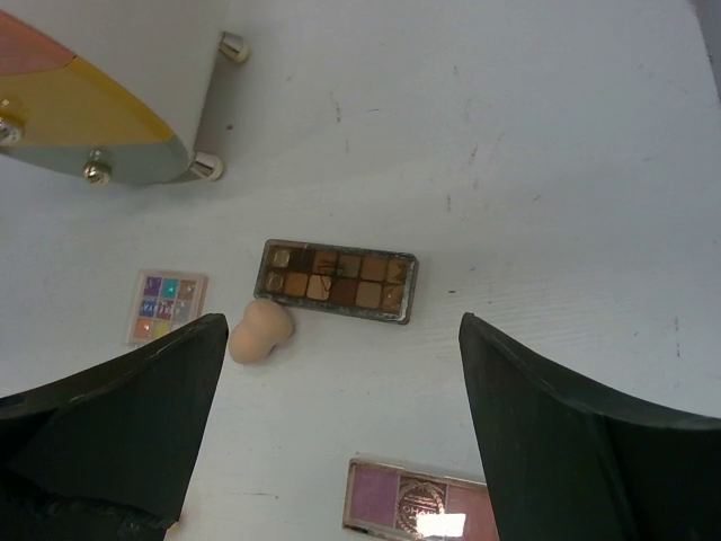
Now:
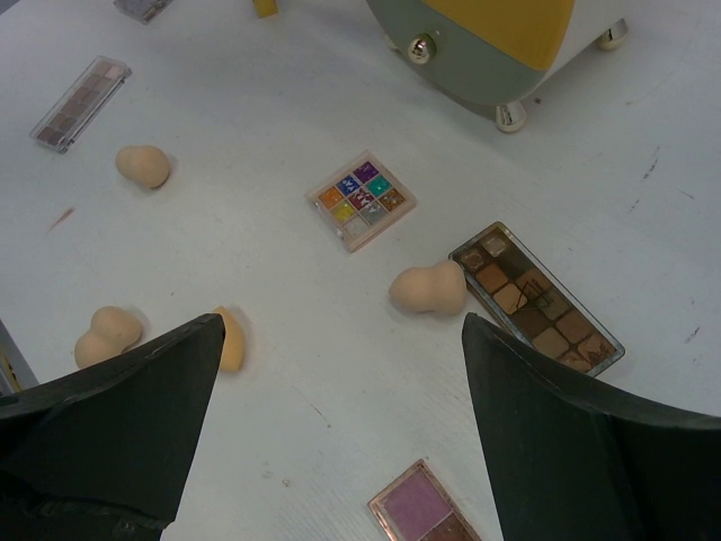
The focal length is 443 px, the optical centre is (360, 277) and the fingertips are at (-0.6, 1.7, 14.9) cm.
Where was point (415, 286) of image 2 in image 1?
[242, 341]
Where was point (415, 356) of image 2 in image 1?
[292, 388]
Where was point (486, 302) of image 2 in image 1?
[304, 305]
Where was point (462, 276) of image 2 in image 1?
[271, 303]
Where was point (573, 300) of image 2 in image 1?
[358, 251]
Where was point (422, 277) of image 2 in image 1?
[242, 330]
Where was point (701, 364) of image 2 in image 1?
[470, 217]
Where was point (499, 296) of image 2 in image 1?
[311, 292]
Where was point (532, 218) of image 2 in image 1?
[290, 215]
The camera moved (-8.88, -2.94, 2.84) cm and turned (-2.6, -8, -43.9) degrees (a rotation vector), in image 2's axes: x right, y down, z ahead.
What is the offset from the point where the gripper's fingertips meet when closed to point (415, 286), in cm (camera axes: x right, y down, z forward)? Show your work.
Same point in image 1: (242, 341)
Lens distortion: small
Without the rotation = (242, 341) rotated by (2.6, 8, 43.9) degrees = (297, 247)
Disparity in x = 297 - 415 = -118 px
Pixels from centre = 297 - 360 = -63 px
Depth = (focal length * move right - pixels from centre * move ahead) / disparity = (443 * (-8.88) - (-63) * 2.84) / (-118) = (-3933.84 - (-178.92)) / (-118) = -3754.92 / (-118) = 31.8 cm
Right of the camera = (x - centre x) * depth / focal length = (415 - 360) * 31.8 / 443 = 3.9 cm
Down from the camera = (y - centre y) * depth / focal length = (286 - 277) * 31.8 / 443 = 0.6 cm
From the fingertips = (right, down, depth) - fingertips = (3.9, 0.6, 31.8) - (-0.6, 1.7, 14.9) = (4.5, -1.1, 16.9) cm
Between the fingers? no
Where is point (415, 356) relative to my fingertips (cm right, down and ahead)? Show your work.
Same point in image 1: (292, 388)
Lens distortion: small
Without the rotation = (292, 388) rotated by (2.6, 8, 43.9) degrees = (300, 313)
Disparity in x = 300 - 415 = -115 px
Pixels from centre = 300 - 360 = -60 px
Depth = (focal length * move right - pixels from centre * move ahead) / disparity = (443 * (-8.88) - (-60) * 2.84) / (-115) = (-3933.84 - (-170.4)) / (-115) = -3763.44 / (-115) = 32.7 cm
Right of the camera = (x - centre x) * depth / focal length = (415 - 360) * 32.7 / 443 = 4.1 cm
Down from the camera = (y - centre y) * depth / focal length = (356 - 277) * 32.7 / 443 = 5.8 cm
From the fingertips = (right, down, depth) - fingertips = (4.1, 5.8, 32.7) - (-0.6, 1.7, 14.9) = (4.7, 4.1, 17.8) cm
Between the fingers? no
